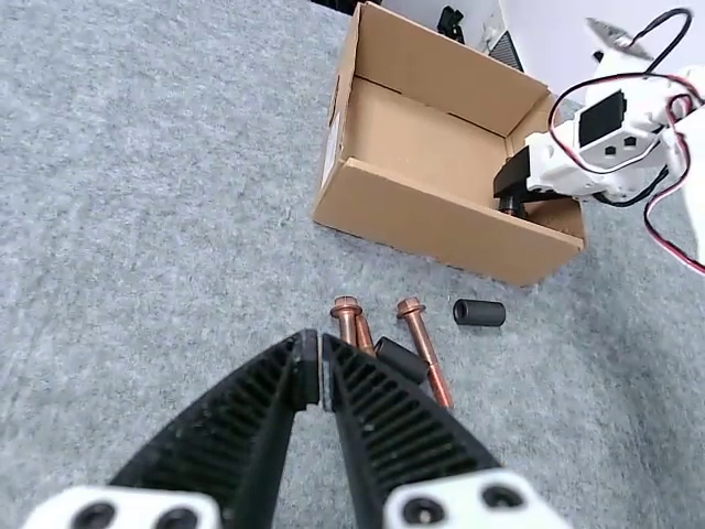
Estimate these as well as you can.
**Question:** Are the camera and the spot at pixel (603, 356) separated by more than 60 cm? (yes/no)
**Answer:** no

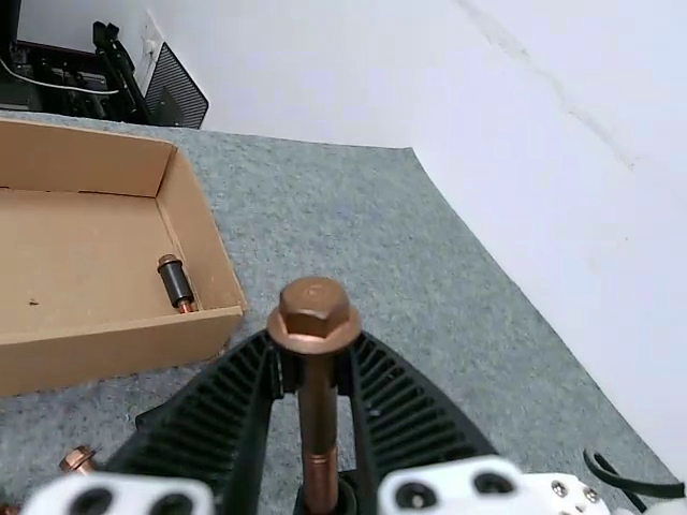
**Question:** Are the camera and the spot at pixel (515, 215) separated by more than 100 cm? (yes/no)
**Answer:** no

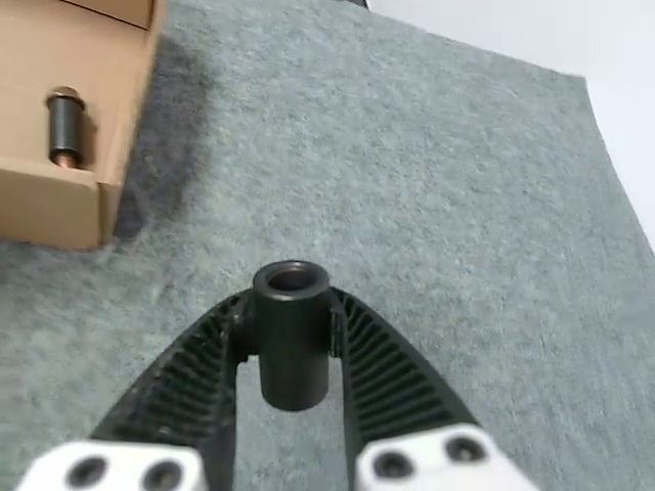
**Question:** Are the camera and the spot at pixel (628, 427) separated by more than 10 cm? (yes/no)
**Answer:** yes

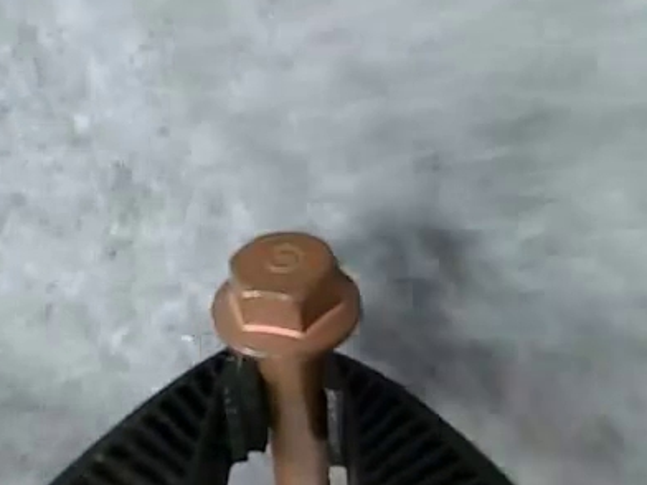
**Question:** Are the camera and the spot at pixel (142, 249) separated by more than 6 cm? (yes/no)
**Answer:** yes

